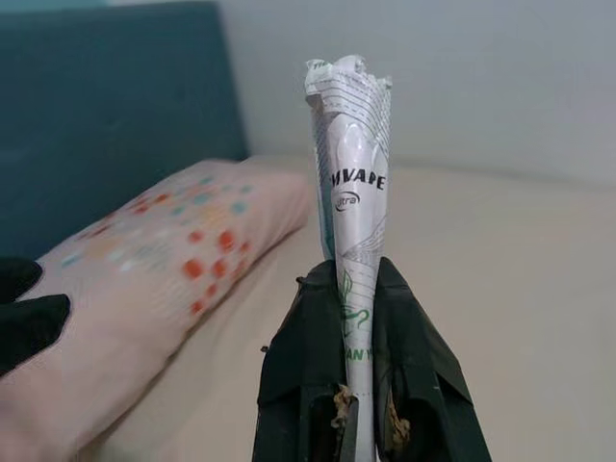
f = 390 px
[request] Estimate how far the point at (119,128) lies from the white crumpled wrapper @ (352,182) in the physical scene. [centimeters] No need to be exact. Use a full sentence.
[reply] The distance of the white crumpled wrapper @ (352,182) from the point at (119,128) is about 85 centimeters.
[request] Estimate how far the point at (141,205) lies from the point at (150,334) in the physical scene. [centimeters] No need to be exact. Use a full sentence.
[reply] The distance of the point at (150,334) from the point at (141,205) is about 27 centimeters.
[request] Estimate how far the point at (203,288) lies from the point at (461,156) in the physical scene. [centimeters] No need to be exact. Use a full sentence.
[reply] The distance of the point at (461,156) from the point at (203,288) is about 68 centimeters.
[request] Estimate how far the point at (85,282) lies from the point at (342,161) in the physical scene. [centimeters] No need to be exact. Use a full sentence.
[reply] The distance of the point at (342,161) from the point at (85,282) is about 52 centimeters.
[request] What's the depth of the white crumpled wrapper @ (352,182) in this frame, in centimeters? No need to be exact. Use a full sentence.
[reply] In this image, the depth of the white crumpled wrapper @ (352,182) is roughly 9 centimeters.
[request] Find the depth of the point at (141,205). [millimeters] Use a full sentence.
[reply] From the viewpoint of this photo, the point at (141,205) is 694 millimeters away.
